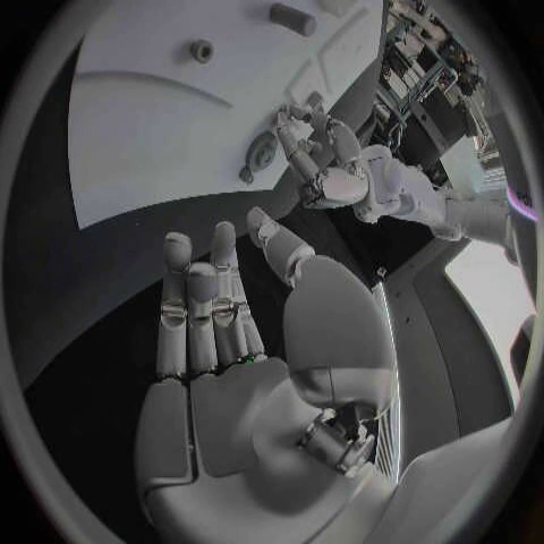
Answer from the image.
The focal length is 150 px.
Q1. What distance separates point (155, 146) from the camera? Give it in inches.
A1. 4.0 in

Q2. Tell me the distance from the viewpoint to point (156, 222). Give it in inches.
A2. 6.9 in

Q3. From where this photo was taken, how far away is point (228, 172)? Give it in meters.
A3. 0.213 m

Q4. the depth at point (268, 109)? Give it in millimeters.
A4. 162 mm

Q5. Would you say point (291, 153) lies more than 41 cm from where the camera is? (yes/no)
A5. no

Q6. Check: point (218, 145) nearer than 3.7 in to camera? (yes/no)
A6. no

